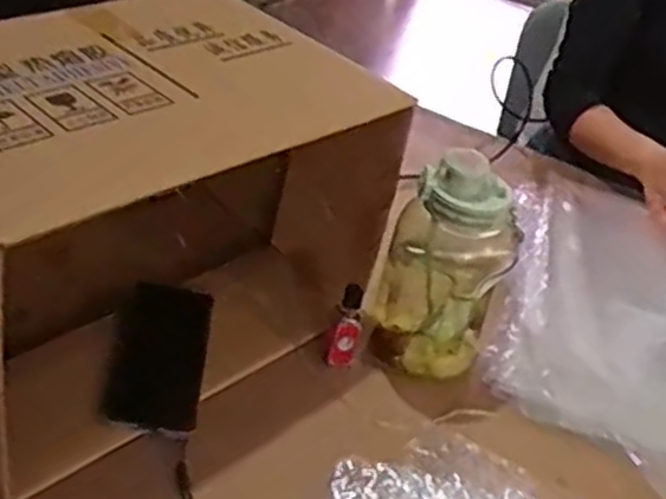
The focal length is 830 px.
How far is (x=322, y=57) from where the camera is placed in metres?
0.812

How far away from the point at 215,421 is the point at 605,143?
73.5cm

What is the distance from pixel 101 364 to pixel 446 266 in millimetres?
312

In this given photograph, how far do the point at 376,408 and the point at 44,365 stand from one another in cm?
30.0

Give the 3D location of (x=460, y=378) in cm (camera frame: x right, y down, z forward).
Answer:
(12.3, 12.5, 80.5)

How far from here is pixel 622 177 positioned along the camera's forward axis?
1211 millimetres

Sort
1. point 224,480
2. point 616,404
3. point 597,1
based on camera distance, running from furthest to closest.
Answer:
point 597,1 → point 616,404 → point 224,480

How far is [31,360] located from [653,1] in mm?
910

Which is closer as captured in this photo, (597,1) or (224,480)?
(224,480)

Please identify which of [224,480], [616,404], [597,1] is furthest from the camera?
[597,1]

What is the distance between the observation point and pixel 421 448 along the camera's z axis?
0.720 metres

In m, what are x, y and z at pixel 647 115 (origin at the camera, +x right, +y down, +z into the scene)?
(0.443, -0.188, 1.203)

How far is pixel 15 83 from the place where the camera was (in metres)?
0.612

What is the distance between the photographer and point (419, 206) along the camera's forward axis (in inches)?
29.13

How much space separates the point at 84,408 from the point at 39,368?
0.060 meters

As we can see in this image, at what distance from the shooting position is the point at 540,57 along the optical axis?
1.575m

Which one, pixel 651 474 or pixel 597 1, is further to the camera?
pixel 597 1

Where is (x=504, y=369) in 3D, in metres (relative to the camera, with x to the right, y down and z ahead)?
(0.167, 0.117, 0.815)

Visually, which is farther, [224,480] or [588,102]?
[588,102]

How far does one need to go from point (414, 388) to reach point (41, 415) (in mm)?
342

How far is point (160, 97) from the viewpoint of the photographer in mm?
644

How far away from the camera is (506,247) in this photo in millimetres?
743

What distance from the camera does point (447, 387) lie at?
796 mm
